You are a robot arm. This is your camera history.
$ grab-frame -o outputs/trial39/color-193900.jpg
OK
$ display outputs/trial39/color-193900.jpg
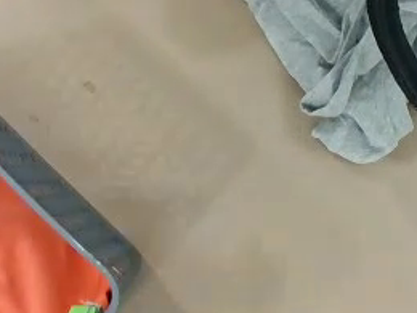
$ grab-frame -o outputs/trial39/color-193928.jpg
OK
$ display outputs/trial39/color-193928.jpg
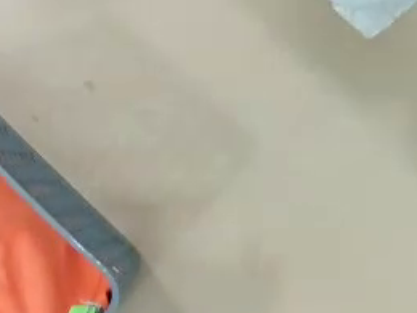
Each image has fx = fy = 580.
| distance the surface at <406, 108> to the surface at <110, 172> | 266 mm |
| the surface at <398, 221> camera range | 485 mm |
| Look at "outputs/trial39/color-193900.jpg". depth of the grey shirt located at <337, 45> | 459 mm |
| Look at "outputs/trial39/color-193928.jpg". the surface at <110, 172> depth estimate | 507 mm |
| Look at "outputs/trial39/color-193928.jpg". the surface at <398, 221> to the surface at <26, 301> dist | 321 mm |
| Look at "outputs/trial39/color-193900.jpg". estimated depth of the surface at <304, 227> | 492 mm |
